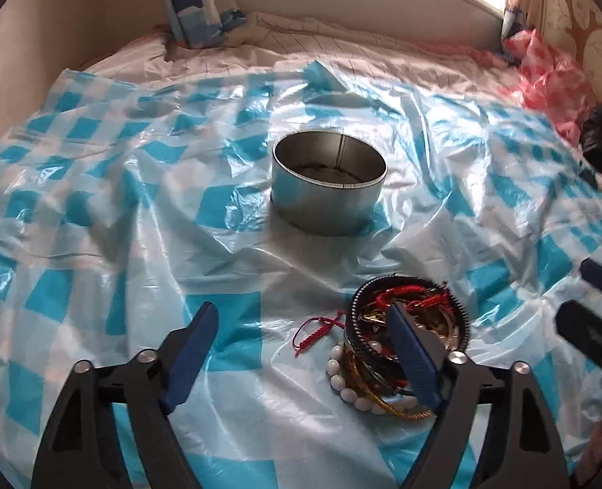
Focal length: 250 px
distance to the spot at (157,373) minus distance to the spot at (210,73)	-415 mm
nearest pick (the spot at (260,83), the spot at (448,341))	the spot at (448,341)
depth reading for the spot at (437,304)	140 mm
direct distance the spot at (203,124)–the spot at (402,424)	413 mm
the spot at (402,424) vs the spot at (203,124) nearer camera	the spot at (402,424)
